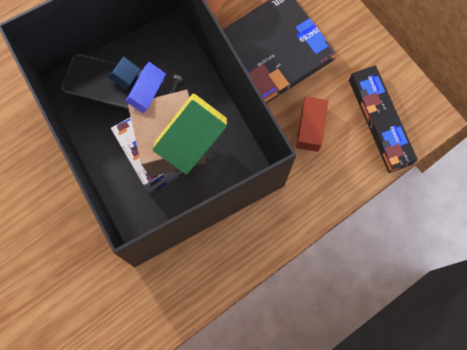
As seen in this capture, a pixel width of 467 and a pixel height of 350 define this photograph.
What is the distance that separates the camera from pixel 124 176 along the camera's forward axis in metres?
1.202

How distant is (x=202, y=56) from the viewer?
1.255 metres

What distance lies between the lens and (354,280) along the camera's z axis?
1992mm

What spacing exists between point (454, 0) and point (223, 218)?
66.1 cm

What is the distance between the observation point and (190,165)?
1.016 meters

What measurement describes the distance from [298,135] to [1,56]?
57.2cm

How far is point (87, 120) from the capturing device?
4.019 ft

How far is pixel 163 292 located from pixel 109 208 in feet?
0.583

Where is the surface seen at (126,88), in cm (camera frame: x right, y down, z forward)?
(-18.4, -14.8, 115.6)

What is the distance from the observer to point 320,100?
119.3cm

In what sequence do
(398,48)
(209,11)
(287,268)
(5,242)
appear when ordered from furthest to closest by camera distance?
(287,268), (398,48), (5,242), (209,11)

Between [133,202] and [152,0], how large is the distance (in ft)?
1.186

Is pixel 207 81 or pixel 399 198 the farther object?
pixel 399 198

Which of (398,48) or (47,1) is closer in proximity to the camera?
(47,1)

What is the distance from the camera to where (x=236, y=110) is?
123.1 centimetres

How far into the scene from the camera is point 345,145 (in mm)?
1221

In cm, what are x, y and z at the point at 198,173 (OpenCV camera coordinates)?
(-6.3, -0.2, 120.4)
